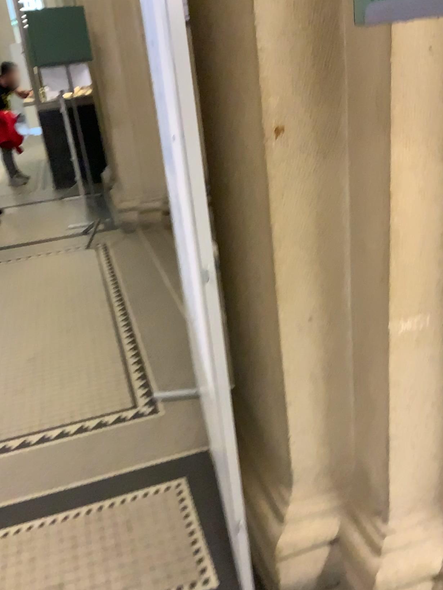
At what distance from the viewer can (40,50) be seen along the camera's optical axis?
445cm

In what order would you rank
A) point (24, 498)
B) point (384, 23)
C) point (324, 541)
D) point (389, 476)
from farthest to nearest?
1. point (24, 498)
2. point (324, 541)
3. point (389, 476)
4. point (384, 23)

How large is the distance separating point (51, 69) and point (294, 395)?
392cm

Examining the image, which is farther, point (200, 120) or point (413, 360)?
point (200, 120)

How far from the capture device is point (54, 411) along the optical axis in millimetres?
2599

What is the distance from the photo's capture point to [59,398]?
8.87 ft

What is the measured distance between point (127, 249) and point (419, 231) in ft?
12.2

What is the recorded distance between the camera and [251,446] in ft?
5.94

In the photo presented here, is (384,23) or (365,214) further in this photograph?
(365,214)

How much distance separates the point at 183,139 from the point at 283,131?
1.03 feet

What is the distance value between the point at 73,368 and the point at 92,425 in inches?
21.7

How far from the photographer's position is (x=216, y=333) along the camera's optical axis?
1182mm

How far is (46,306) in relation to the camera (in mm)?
3753

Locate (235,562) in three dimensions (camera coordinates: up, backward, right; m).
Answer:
(-0.73, -1.57, 0.04)

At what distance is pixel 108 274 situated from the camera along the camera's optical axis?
13.7 feet

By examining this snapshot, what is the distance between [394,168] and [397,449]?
0.66 m

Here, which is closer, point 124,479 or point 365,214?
point 365,214

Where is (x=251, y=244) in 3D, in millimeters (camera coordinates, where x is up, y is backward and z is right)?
(123, -1407, 73)

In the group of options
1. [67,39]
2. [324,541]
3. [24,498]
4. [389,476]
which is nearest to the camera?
[389,476]

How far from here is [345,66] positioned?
1.16 meters

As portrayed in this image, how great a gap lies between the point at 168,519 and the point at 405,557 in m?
0.82

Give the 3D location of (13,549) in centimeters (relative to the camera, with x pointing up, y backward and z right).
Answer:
(-83, -188, -68)

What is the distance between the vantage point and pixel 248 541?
1.61 m
